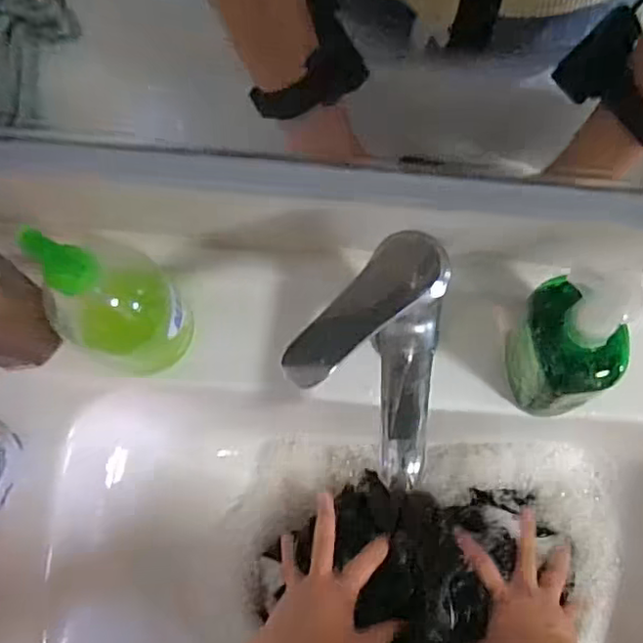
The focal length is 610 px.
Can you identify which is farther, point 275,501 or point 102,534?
point 275,501

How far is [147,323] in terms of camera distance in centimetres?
47.9

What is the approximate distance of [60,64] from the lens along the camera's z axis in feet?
2.010

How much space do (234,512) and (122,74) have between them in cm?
40.8

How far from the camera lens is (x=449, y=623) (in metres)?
0.462

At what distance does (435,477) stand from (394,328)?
0.802ft

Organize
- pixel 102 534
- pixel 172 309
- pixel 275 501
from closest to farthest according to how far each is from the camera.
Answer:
pixel 172 309 → pixel 102 534 → pixel 275 501

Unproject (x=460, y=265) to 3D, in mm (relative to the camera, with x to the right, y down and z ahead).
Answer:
(118, -39, 509)

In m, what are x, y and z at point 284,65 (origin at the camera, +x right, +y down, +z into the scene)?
(-0.020, -0.176, 0.501)

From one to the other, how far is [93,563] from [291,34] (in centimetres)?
44.5

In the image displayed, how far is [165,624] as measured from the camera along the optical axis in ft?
1.770

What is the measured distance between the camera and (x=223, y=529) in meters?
0.582

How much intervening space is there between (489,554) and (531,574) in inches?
1.69

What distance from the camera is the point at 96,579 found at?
0.524 metres

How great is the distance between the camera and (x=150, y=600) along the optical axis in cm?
54.1

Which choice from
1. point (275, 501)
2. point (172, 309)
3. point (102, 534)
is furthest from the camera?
point (275, 501)

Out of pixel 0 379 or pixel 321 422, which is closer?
pixel 0 379

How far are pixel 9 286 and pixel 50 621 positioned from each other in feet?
0.877

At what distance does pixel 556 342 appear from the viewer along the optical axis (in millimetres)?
399

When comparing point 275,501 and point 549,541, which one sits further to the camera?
point 275,501

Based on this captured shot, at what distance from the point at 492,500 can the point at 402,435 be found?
0.233 metres

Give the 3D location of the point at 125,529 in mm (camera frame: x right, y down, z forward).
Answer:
(-171, 192, 547)

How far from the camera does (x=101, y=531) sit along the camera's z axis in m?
0.536
